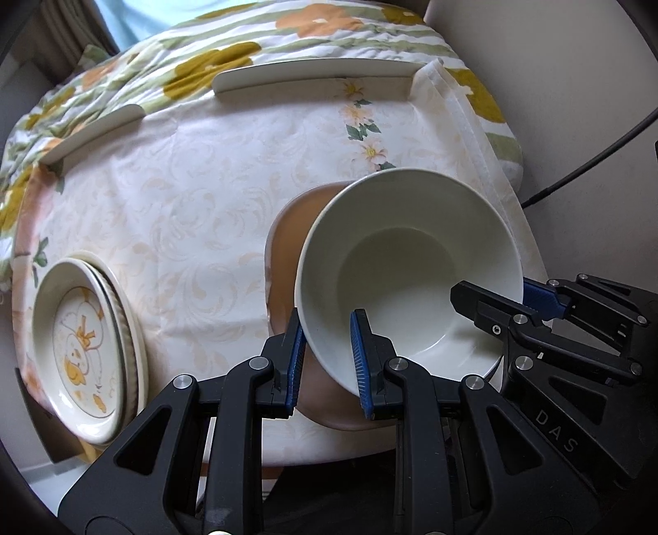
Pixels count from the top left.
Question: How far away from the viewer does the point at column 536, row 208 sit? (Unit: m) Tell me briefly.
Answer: I'd say 0.565m.

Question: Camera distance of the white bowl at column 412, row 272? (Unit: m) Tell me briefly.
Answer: Around 0.149m.

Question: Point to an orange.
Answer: I can't see the orange here.

